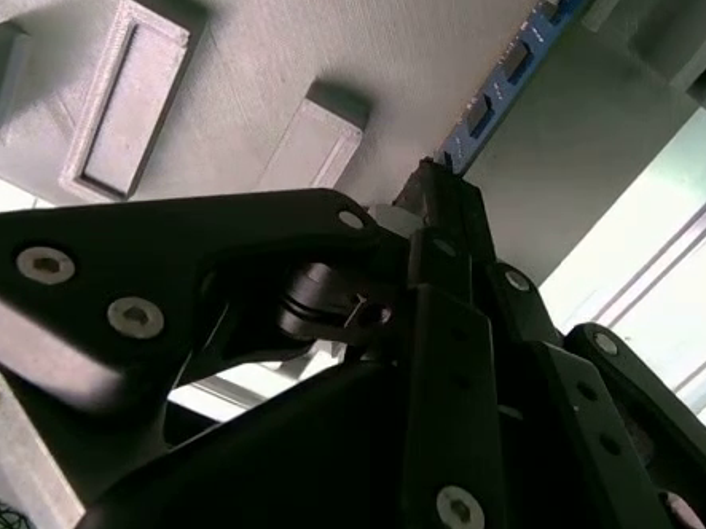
- closest to lens, the spot at x=464, y=231 or the spot at x=572, y=293: The spot at x=464, y=231.
- nearest pick (the spot at x=574, y=378, the spot at x=359, y=7): The spot at x=574, y=378.
- deeper object, the spot at x=78, y=372 vs the spot at x=429, y=163: The spot at x=429, y=163.
- the gray holder seen at x=134, y=96 distance from lens: 16.0 cm.
- the spot at x=582, y=102 depth value: 16.0 cm.
- measured distance the spot at x=574, y=378 to the spot at x=582, y=102: 9.3 cm.
